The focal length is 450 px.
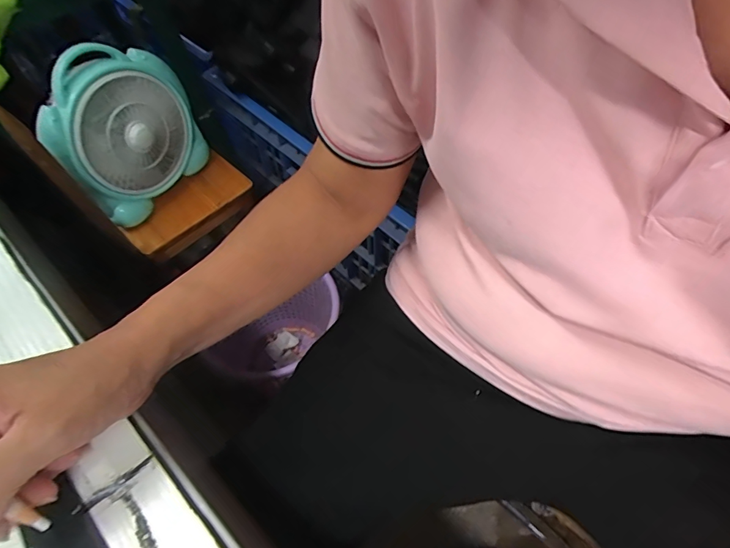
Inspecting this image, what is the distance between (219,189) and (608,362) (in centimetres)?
72.6

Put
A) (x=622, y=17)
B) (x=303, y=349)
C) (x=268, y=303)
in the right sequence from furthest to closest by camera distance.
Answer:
(x=303, y=349), (x=268, y=303), (x=622, y=17)

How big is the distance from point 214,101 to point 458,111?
0.824 m

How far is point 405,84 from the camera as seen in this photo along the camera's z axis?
0.240 m

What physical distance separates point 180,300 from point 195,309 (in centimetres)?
1.2

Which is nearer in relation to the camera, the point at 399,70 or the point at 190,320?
the point at 399,70

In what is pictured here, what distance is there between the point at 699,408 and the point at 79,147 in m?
0.770

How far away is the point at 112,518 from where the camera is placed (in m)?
0.248

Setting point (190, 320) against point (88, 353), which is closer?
point (88, 353)

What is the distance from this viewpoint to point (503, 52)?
7.67 inches

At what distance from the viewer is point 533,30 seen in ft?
0.616

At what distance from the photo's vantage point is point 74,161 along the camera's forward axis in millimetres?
647

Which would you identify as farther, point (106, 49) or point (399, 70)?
point (106, 49)

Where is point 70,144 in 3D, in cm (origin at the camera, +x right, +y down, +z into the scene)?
(-41.8, -18.3, 63.8)

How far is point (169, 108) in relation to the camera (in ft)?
2.407

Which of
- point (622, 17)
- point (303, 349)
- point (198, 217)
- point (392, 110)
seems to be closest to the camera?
point (622, 17)

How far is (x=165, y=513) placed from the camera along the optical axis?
0.816ft

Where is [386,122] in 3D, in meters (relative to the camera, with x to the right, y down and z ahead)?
(0.014, -0.095, 0.282)

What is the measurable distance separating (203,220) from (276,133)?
22.6 centimetres

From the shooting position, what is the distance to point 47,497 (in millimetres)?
234

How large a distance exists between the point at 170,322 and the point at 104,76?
54.8 centimetres

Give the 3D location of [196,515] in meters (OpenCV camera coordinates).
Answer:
(-0.093, 0.133, 0.248)

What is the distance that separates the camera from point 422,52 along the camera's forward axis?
0.708 feet
